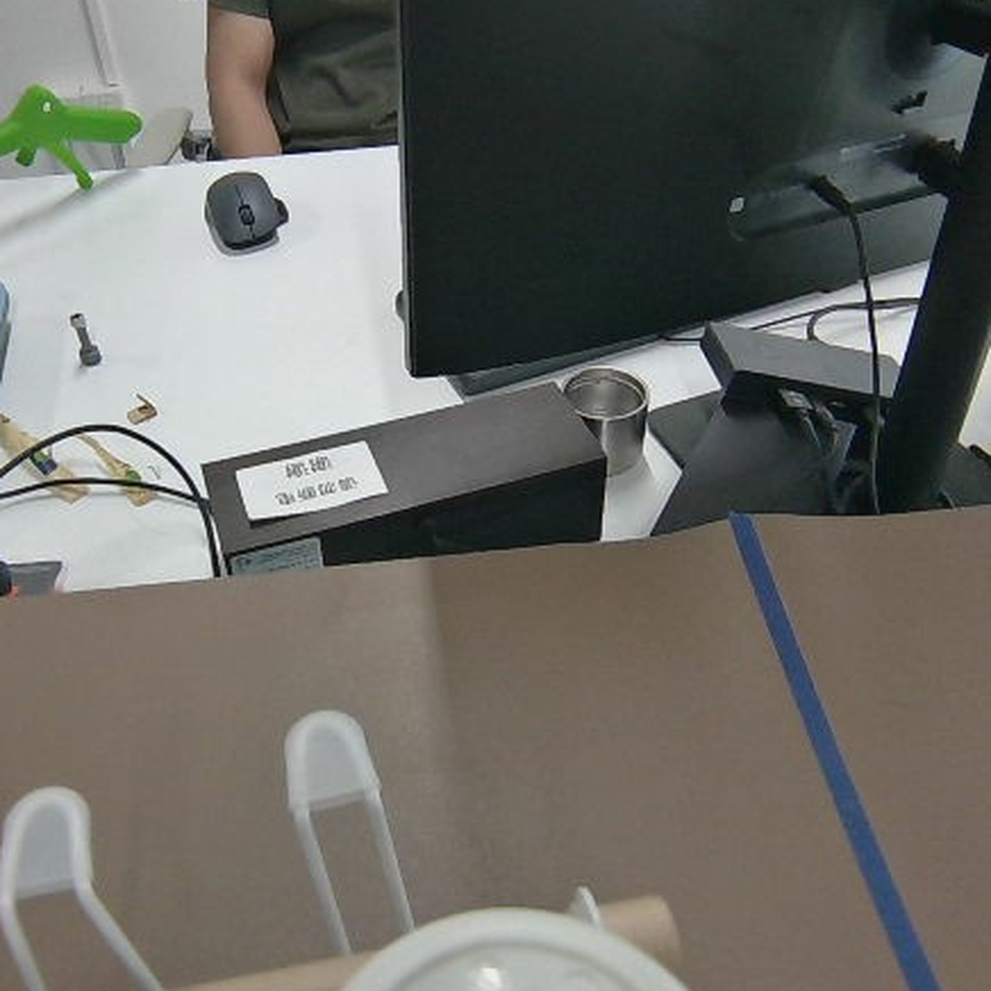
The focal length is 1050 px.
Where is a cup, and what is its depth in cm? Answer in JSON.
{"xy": [608, 398], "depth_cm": 69.0}
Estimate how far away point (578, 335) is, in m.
0.566
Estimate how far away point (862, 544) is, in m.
0.496
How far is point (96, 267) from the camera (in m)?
0.937
